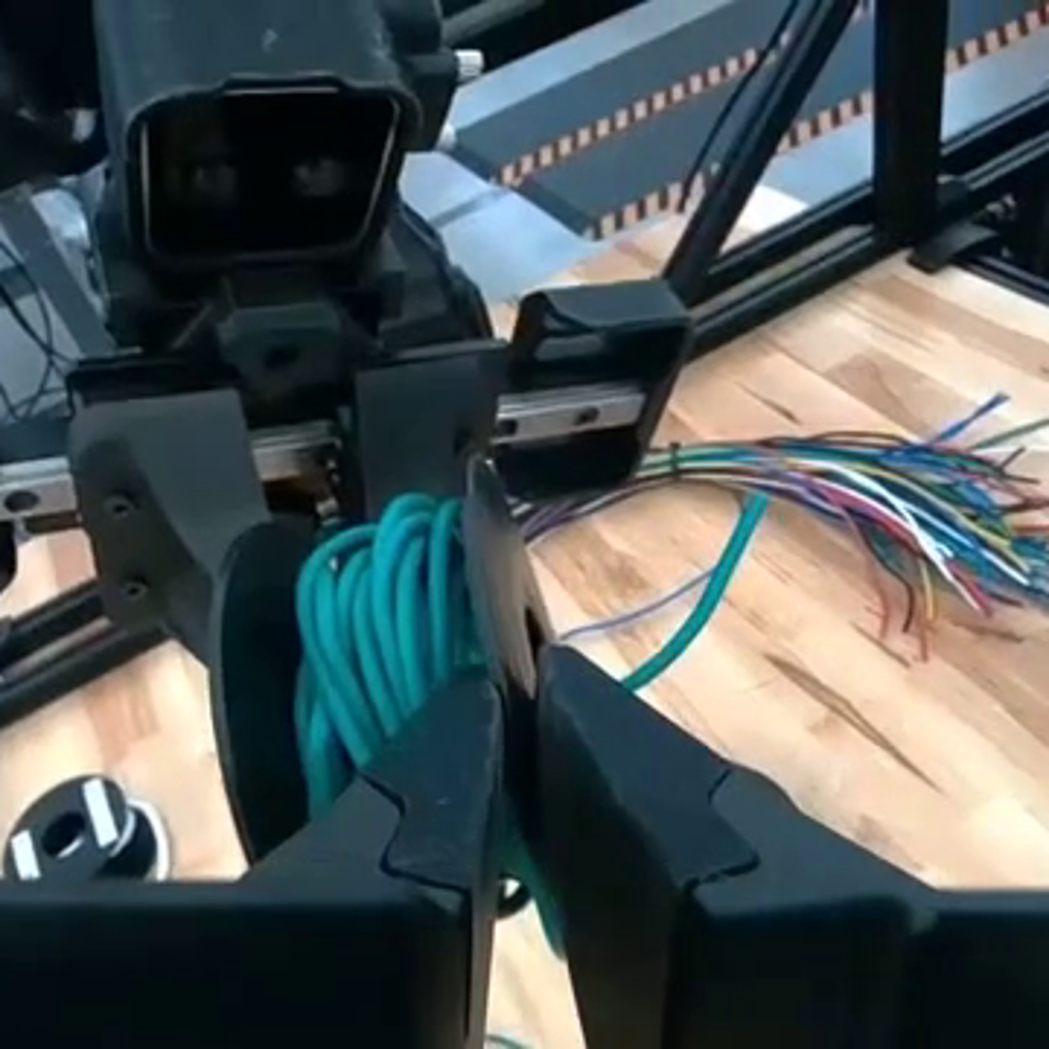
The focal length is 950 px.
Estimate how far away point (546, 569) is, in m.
0.545
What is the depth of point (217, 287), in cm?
18.0
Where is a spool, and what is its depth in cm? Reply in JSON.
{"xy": [88, 834], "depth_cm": 46.1}
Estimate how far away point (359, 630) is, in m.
0.124
